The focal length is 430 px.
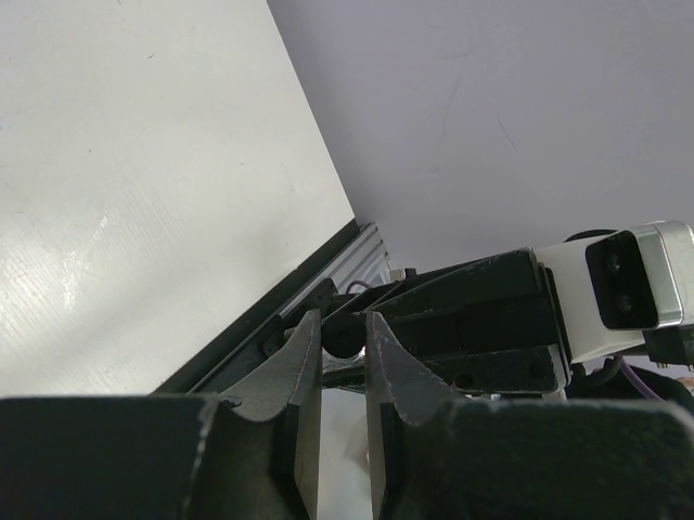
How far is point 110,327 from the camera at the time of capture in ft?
1.47

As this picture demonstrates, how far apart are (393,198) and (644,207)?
42.1cm

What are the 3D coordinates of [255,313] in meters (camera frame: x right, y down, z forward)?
(-0.134, 0.067, 0.610)

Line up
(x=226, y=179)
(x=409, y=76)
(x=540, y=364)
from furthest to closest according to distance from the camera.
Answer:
(x=409, y=76)
(x=226, y=179)
(x=540, y=364)

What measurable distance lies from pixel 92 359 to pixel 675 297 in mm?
477

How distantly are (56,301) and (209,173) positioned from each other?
0.25 m

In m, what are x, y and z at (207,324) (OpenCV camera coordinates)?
(-0.181, 0.074, 0.544)

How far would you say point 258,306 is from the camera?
61.8cm

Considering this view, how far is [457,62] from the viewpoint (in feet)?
2.21

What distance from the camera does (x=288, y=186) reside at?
70.2 cm

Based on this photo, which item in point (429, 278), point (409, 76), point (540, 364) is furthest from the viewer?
point (409, 76)

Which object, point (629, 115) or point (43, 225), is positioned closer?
point (43, 225)

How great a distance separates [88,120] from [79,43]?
0.09m

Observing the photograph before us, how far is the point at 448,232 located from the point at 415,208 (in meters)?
0.08

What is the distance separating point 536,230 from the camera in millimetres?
745

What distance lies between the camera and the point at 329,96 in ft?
2.63

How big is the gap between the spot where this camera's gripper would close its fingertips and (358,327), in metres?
0.06

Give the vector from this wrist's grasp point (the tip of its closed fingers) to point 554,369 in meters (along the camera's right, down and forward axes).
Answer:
(0.096, 0.030, 0.045)

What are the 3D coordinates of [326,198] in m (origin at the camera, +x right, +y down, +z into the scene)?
(-0.041, -0.124, 0.780)

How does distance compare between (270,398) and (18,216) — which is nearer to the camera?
(270,398)

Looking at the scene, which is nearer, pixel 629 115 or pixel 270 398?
pixel 270 398

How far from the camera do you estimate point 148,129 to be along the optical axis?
0.51 meters

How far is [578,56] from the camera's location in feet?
1.96

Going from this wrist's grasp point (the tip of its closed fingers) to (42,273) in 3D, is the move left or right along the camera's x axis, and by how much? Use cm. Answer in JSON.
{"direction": "left", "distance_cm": 29.2}

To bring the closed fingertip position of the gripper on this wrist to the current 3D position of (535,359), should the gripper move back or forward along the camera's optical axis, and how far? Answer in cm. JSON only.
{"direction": "forward", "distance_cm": 4.9}

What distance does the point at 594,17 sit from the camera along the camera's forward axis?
57.0 cm

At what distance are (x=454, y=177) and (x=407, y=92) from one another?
17.0 cm
